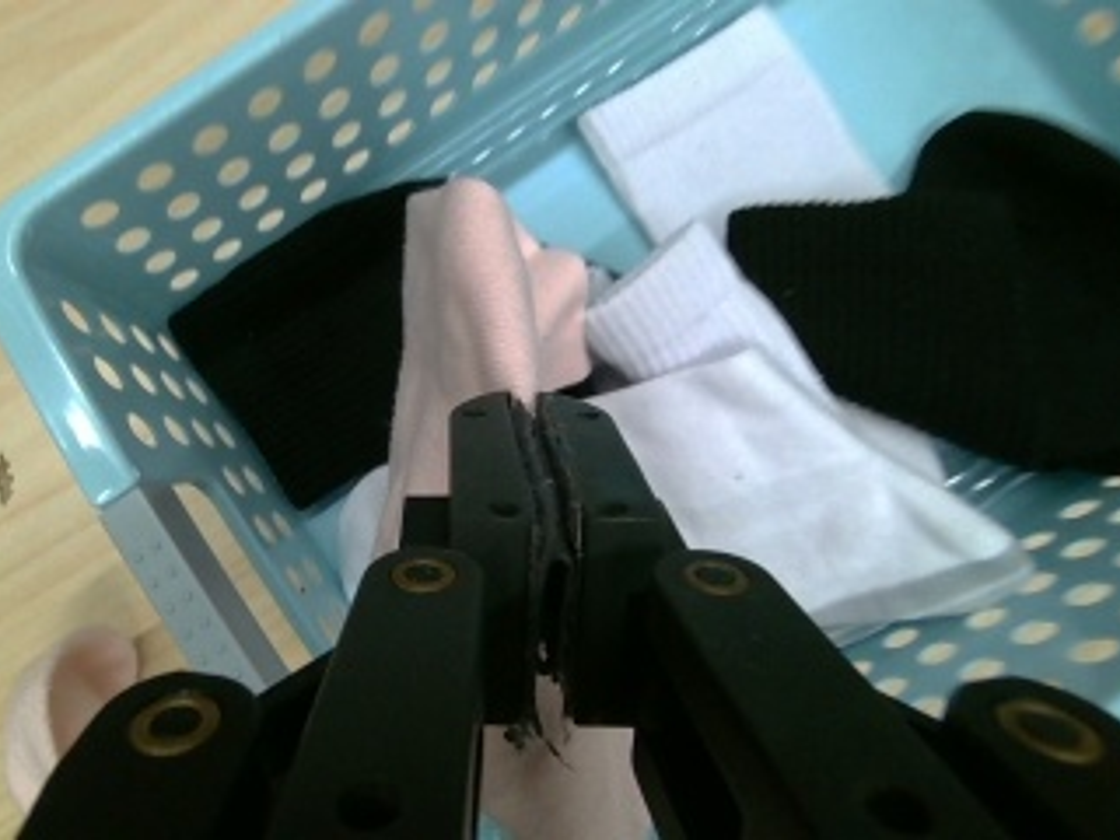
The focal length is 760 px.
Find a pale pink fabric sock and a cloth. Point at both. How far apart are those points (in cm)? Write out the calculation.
Pale pink fabric sock: at (78, 673), depth ≈ 22.1 cm
Cloth: at (719, 138), depth ≈ 23.1 cm
Difference across the image ≈ 24.9 cm
Depth difference = 23.1 - 22.1 = 1.0 cm
Total distance = sqrt(difference across the image^2 + depth difference^2) = sqrt(24.9^2 + 1.0^2) = 24.9 cm
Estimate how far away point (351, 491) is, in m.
0.222
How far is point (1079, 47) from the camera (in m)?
0.221
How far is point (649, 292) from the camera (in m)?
0.193
